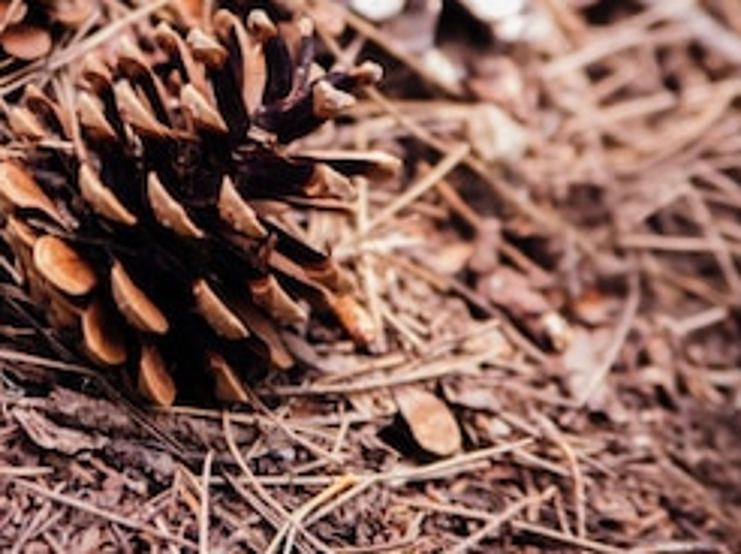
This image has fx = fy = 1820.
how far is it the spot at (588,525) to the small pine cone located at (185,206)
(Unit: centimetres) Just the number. 8.9
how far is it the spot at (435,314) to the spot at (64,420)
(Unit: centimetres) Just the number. 7.3
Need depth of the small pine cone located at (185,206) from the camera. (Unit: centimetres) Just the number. 27.1
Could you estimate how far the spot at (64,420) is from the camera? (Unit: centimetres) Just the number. 27.7
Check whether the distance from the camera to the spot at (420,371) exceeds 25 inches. No
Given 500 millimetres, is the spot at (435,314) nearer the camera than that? Yes
